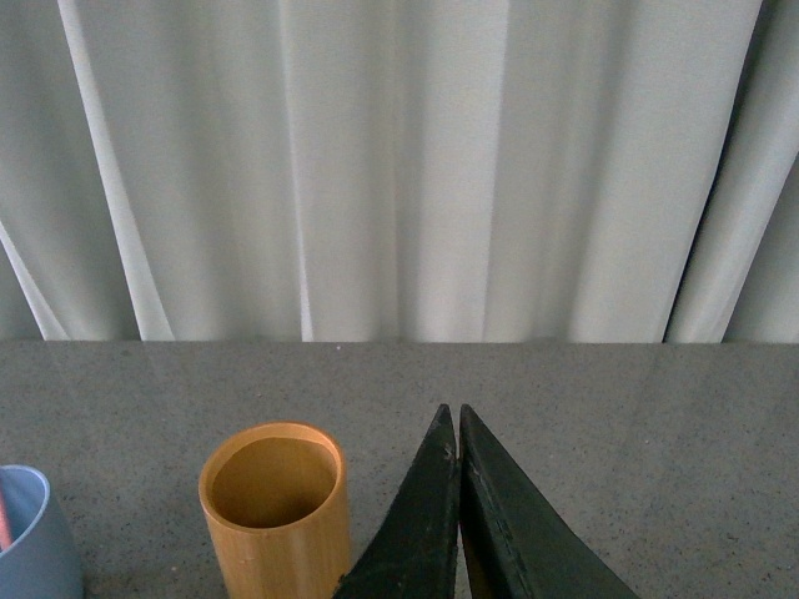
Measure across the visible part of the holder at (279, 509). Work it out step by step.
Real span ≈ 7.4 cm
Opposite edges: (205, 516), (347, 507)
Span in the image = √((347 - 205)² + (516 - 507)²) = 142 px
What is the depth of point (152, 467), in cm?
44.3
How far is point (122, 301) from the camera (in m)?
0.614
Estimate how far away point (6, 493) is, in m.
0.311
